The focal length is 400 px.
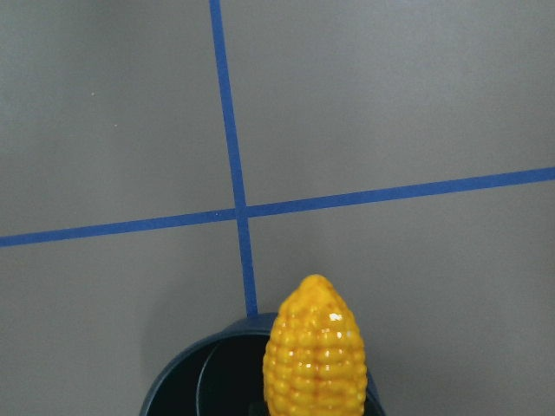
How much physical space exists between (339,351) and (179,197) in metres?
0.250

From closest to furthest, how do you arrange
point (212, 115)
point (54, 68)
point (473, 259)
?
point (473, 259) < point (212, 115) < point (54, 68)

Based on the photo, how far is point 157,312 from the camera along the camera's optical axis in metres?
0.361

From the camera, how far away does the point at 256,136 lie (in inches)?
13.87

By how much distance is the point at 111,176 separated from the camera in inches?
14.75

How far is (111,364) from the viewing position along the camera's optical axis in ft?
1.201

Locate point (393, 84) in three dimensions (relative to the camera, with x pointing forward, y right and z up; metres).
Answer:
(0.334, 0.096, 0.102)

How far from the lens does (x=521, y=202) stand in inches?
12.34

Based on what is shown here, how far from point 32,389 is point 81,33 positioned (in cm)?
34.5

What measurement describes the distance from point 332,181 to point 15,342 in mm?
339

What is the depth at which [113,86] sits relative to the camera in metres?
0.379

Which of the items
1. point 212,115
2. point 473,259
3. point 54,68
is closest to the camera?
point 473,259

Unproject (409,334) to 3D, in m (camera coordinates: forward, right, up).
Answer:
(0.324, 0.107, -0.103)

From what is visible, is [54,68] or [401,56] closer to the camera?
[401,56]

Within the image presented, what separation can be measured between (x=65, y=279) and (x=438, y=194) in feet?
1.130

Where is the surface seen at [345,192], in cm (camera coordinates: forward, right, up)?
(33.7, 5.7, 1.2)

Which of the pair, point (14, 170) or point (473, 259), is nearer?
point (473, 259)

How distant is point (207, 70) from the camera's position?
0.363 m

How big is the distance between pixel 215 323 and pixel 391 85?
0.833ft

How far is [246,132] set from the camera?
0.354 meters

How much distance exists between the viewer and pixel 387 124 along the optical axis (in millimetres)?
333

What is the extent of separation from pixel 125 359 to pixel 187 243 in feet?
0.398

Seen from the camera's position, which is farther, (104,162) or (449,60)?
(104,162)
